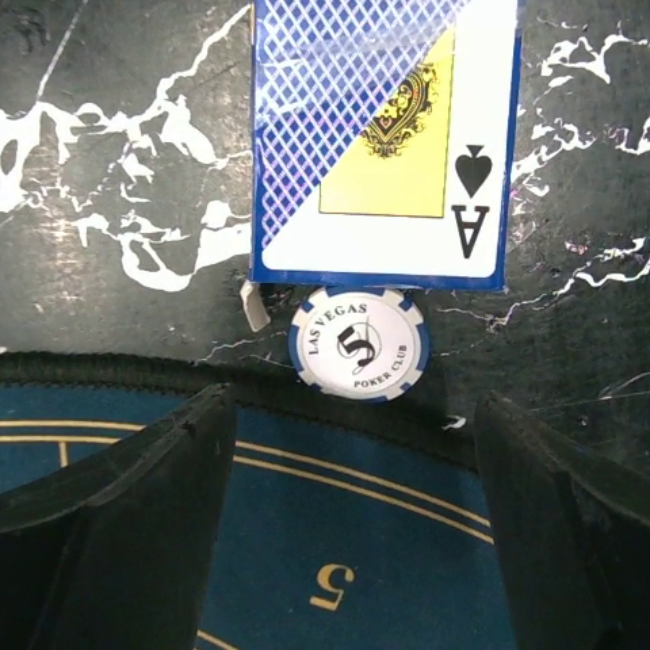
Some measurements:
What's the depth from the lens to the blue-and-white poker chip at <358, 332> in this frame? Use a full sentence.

From where the picture was taken, the blue-and-white poker chip at <358, 332> is about 16.3 cm away.

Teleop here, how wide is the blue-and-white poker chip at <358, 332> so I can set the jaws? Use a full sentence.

The real-world width of the blue-and-white poker chip at <358, 332> is close to 3.9 cm.

